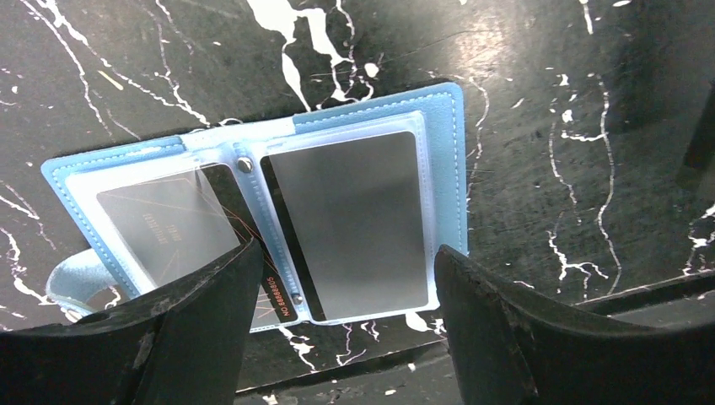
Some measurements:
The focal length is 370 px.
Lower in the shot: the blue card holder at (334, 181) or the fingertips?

The fingertips

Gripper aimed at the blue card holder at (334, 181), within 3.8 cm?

Yes

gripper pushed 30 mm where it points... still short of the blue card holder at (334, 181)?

No

